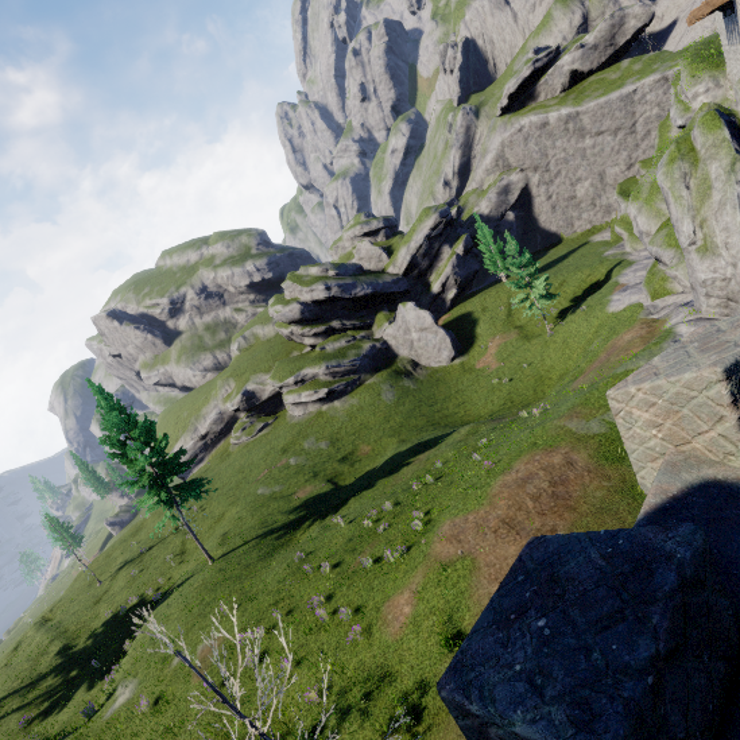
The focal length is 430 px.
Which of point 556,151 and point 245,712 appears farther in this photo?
point 556,151

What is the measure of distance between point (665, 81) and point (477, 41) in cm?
4356

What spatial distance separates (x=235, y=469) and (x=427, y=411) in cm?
2229

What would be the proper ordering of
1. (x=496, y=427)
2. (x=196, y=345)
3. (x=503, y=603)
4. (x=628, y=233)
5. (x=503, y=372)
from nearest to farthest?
1. (x=503, y=603)
2. (x=496, y=427)
3. (x=503, y=372)
4. (x=628, y=233)
5. (x=196, y=345)

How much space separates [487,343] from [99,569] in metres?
48.0

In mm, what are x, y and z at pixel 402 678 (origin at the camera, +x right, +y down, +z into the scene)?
(1041, 10504, 14971)

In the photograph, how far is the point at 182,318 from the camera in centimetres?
7702

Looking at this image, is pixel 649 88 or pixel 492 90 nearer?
pixel 649 88

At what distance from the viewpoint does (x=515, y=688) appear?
7.77ft

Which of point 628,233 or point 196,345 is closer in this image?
point 628,233

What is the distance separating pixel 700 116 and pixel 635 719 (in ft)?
102

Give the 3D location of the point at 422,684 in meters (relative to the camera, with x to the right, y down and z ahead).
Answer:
(1.67, 10.31, 14.48)

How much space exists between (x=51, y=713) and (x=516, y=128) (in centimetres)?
7567

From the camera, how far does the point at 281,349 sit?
6146 cm

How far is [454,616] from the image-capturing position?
51.7ft

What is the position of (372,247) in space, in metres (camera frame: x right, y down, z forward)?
(0.17, -17.66, 61.78)

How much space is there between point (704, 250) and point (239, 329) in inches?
2654

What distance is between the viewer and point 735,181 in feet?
69.1

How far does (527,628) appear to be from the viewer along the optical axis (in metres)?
2.68

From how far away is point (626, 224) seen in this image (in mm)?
48967

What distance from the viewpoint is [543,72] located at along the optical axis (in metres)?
59.9

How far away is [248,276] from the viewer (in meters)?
74.4

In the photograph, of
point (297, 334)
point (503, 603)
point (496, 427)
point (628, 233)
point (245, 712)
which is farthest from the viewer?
point (297, 334)
